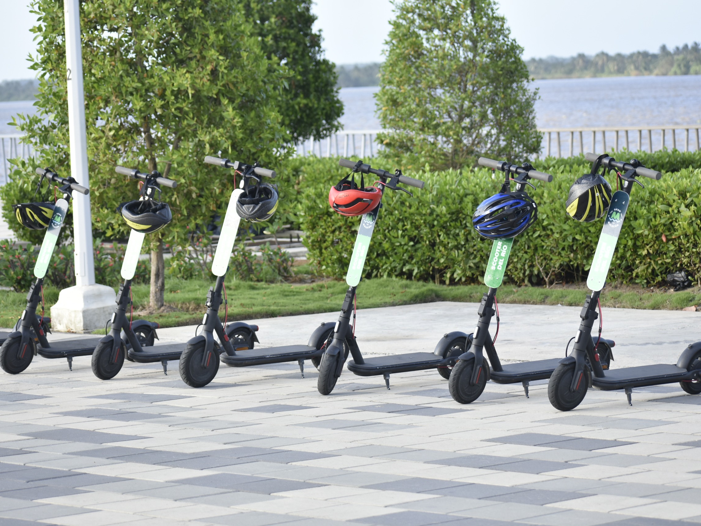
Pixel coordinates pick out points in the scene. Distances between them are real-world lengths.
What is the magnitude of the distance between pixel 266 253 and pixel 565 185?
5693 millimetres

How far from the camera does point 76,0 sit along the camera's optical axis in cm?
1811

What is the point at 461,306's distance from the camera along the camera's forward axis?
20.5 m

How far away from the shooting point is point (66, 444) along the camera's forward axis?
10767 mm

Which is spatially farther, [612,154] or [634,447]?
[612,154]

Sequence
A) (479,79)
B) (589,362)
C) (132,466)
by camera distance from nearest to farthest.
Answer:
(132,466), (589,362), (479,79)

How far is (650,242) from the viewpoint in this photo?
19575 millimetres

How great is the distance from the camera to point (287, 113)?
113 ft

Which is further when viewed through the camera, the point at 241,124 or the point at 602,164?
the point at 241,124

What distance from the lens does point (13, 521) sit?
8158 mm

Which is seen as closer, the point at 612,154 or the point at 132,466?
the point at 132,466

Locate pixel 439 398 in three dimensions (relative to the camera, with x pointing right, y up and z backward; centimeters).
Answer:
(57, -87, -1283)

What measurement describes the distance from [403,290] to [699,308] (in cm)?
427

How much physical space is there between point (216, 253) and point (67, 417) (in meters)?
2.49

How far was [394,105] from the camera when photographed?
25921mm

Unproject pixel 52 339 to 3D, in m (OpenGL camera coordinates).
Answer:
(-2.59, -0.66, -17.44)

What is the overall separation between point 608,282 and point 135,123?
16.8 ft

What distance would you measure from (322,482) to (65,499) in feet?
3.88

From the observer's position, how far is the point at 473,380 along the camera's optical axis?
12194 millimetres

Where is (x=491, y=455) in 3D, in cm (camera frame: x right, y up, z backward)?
(70, -95, -994)

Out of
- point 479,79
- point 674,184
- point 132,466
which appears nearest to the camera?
point 132,466

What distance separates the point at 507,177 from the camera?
1270 centimetres

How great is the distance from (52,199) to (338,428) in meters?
10.9
